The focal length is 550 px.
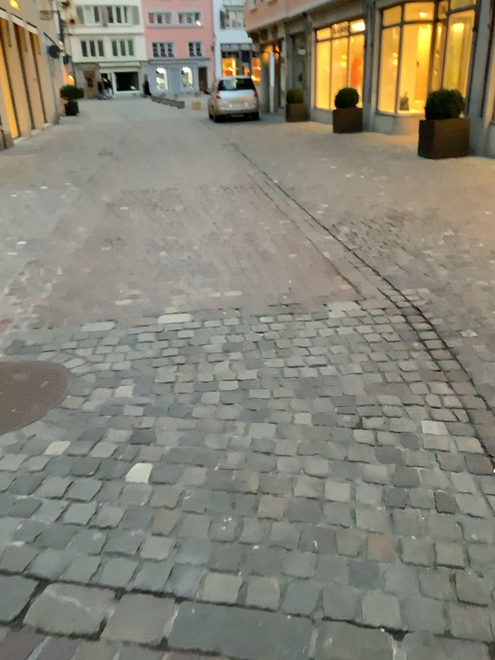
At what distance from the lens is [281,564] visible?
1617mm

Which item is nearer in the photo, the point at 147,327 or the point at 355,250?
the point at 147,327

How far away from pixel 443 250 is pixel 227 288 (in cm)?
189

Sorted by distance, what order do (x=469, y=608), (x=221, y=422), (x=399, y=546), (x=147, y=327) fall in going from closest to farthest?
1. (x=469, y=608)
2. (x=399, y=546)
3. (x=221, y=422)
4. (x=147, y=327)

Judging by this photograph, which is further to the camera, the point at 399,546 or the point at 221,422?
the point at 221,422

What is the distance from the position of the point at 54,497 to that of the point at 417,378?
171 centimetres

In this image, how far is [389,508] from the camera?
182 cm

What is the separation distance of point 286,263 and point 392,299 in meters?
1.07

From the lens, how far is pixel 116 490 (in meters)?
1.94

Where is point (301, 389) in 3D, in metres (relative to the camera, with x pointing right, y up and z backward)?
(0.26, -0.31, -2.58)

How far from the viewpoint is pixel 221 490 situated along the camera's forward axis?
6.34 ft

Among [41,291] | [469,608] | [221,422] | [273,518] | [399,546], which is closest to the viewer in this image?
[469,608]

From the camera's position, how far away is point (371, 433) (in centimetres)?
223

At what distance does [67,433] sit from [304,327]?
151cm

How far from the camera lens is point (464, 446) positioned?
2135 mm

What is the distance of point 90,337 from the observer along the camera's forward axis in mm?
3236

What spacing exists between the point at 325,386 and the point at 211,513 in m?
0.97

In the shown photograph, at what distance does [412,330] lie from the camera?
3182 mm

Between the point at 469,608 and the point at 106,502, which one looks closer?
the point at 469,608

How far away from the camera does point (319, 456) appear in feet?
6.88

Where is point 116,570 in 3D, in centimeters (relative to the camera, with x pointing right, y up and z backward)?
(-38, -73, -161)

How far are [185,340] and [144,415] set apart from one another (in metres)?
0.79

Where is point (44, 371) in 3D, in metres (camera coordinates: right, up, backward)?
(-1.05, -0.25, -2.85)
